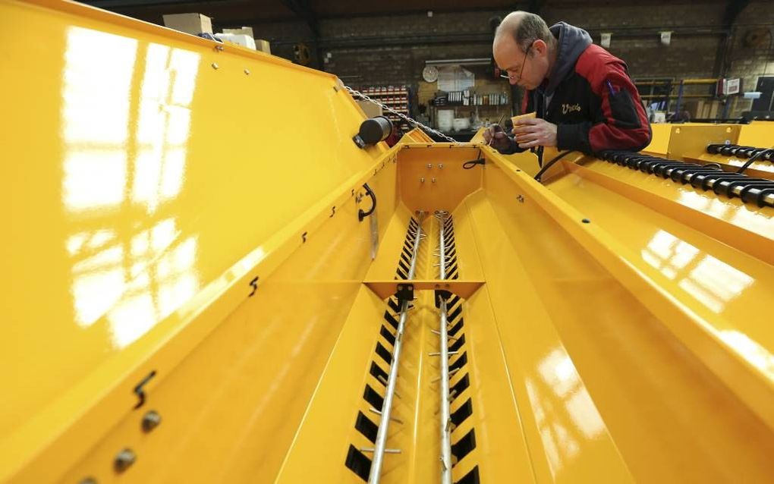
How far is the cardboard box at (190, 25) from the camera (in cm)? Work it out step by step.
Edge pixels: (163, 23), (211, 23)
Physical span ≈ 28.8 cm
Span in the image = 211 - 163 = 48 px
Focal length ≈ 360 px
Distance from the camera = focal length * physical span / span in the image = 360 * 28.8 / 48 = 216.0 cm
